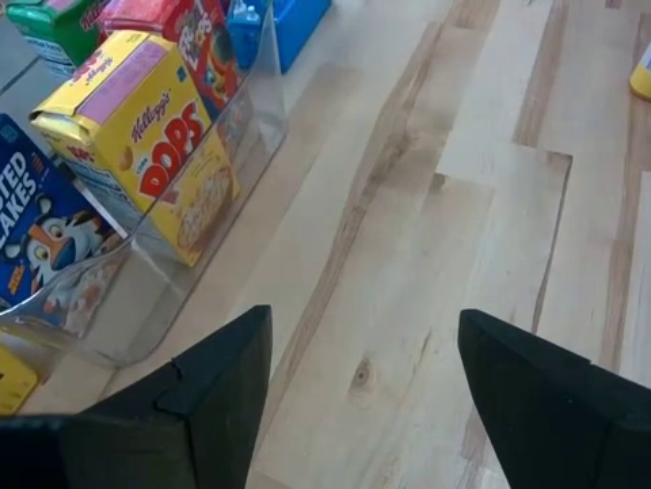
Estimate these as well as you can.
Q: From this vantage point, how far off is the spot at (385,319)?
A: 264 mm.
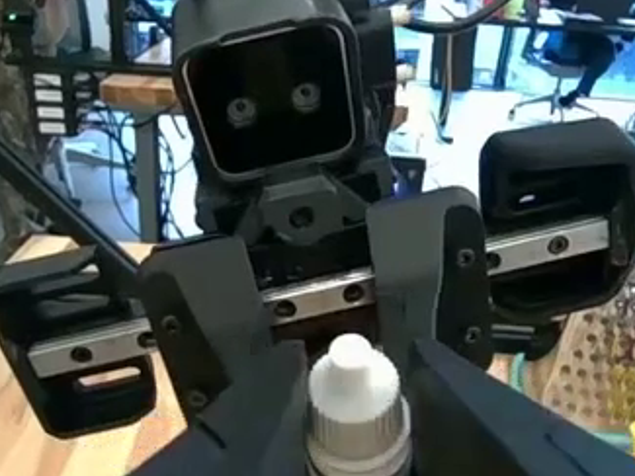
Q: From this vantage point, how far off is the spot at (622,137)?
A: 177 mm.
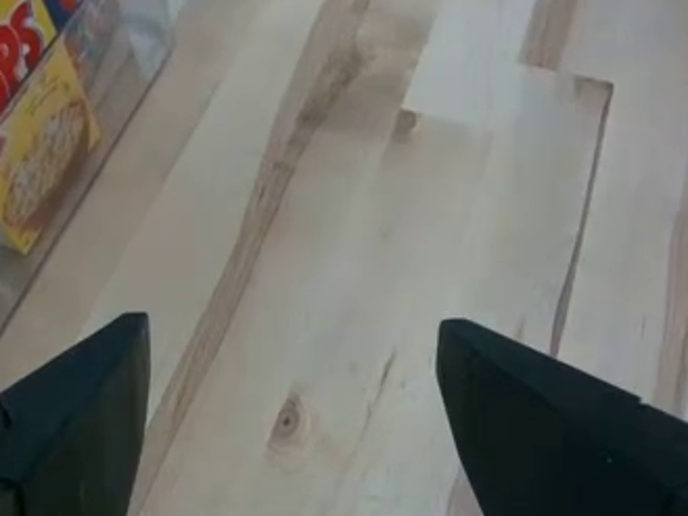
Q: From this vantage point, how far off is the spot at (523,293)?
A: 278 mm.
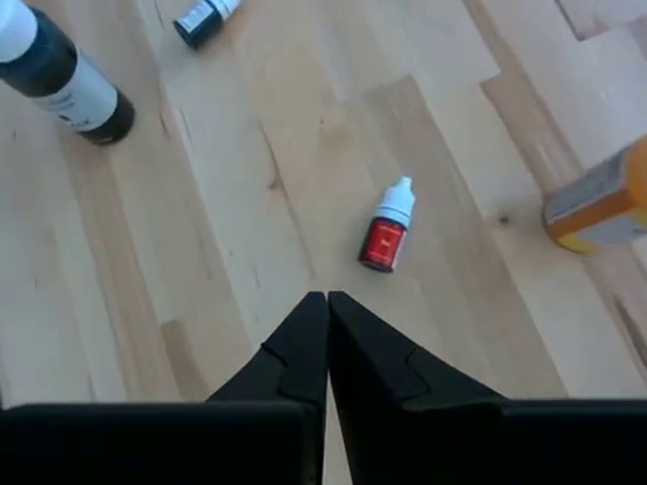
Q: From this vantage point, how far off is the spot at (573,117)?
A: 236 mm.
